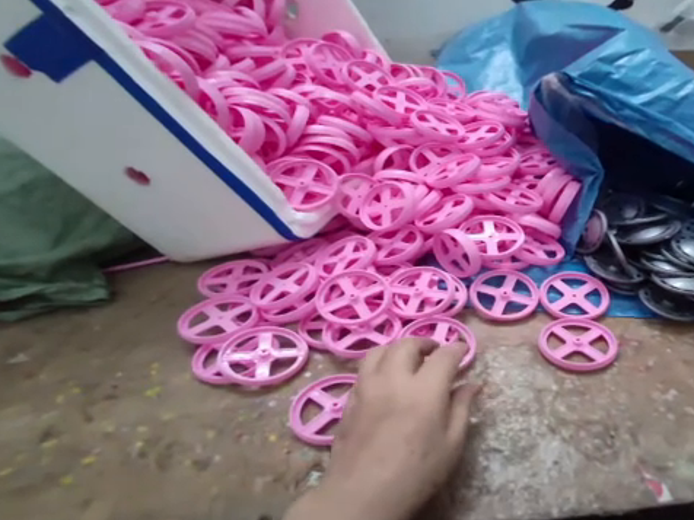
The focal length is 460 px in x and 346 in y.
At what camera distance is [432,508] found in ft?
0.95

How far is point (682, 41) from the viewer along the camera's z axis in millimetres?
888

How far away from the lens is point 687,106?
0.38 meters

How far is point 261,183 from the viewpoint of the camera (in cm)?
43.1

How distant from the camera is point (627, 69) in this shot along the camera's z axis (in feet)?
1.30

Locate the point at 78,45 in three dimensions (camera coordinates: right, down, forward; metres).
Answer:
(-0.177, -0.199, 0.375)

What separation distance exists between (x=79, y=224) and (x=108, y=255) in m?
0.06

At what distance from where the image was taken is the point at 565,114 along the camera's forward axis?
1.267ft

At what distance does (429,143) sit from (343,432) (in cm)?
39.6

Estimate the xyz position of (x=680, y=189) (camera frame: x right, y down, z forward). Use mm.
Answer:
(430, -121, 510)

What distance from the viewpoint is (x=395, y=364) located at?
0.987ft

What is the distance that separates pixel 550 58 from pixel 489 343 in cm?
51.5

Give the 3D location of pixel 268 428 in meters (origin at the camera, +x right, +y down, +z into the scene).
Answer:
(-0.049, 0.160, 0.373)

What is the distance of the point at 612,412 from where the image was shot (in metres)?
0.31

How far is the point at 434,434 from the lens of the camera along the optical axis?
10.30 inches
